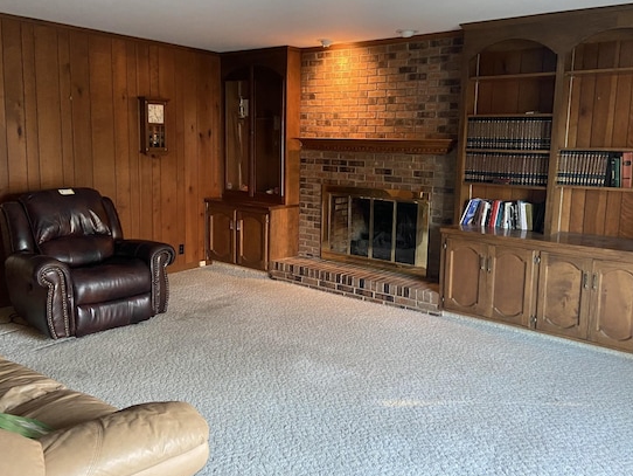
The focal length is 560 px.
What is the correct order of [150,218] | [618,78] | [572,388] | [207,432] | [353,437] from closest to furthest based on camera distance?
1. [207,432]
2. [353,437]
3. [572,388]
4. [618,78]
5. [150,218]

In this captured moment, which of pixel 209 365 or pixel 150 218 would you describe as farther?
pixel 150 218

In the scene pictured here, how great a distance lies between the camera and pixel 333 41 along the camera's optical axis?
5.32 m

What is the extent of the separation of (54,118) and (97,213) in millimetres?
953

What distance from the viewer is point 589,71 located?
13.3 feet

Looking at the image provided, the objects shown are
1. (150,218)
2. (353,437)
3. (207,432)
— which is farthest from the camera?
(150,218)

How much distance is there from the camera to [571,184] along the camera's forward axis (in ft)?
13.8

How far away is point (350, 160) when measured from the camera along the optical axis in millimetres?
5658

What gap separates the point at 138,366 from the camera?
3551 millimetres

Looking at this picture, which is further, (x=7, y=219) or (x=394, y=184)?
(x=394, y=184)

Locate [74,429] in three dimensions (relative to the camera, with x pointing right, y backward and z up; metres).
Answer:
(-0.60, -1.42, -0.47)

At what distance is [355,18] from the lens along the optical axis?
4331mm

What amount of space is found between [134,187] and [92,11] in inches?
71.1

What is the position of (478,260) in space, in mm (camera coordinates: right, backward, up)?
(1284, -4393, -176)

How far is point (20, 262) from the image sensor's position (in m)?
4.00

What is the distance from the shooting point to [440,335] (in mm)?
4195

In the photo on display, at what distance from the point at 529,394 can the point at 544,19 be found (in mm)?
2710

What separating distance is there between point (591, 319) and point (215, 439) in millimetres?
2728

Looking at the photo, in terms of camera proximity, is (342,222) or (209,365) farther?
(342,222)

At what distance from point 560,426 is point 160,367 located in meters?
2.33

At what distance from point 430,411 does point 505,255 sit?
1.70m

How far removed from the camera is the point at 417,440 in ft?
8.87

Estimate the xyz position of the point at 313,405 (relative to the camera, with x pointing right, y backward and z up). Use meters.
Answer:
(-0.01, -3.05, -0.90)
